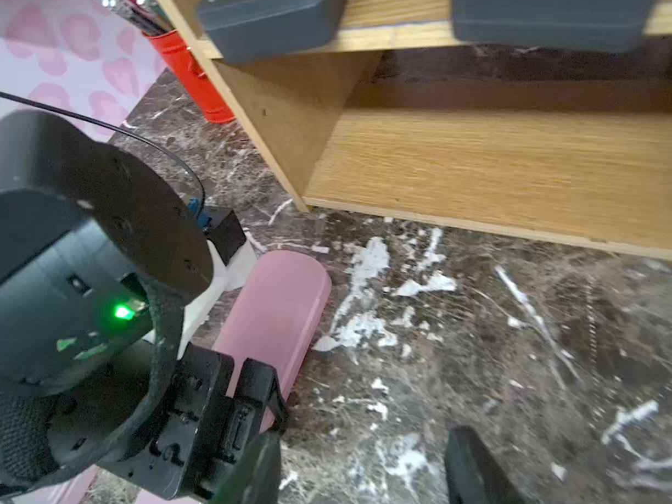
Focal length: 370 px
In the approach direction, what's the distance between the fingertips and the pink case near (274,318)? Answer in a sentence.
Measured along the approach axis, the fingertips are short of the pink case near (274,318) by 184 millimeters.
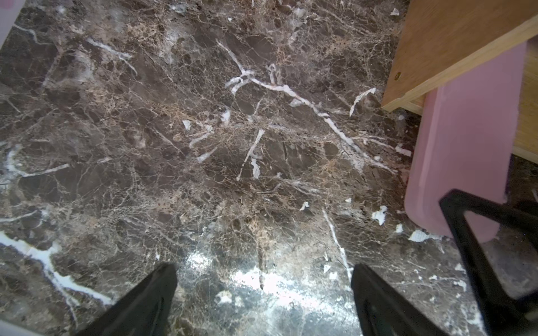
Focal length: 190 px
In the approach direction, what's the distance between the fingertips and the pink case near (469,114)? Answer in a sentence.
Measured along the approach axis, the fingertips are short of the pink case near (469,114) by 131 millimeters.
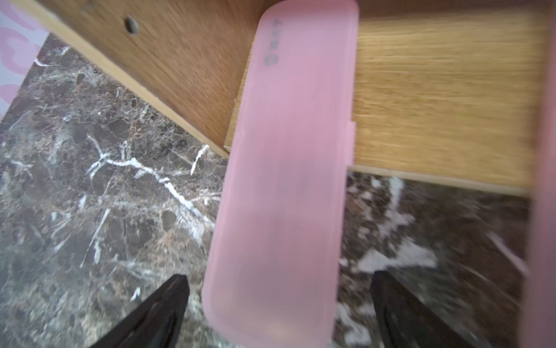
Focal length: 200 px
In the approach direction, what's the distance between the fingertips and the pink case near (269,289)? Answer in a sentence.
Measured along the approach axis, the fingertips are short of the pink case near (269,289) by 5 millimeters.
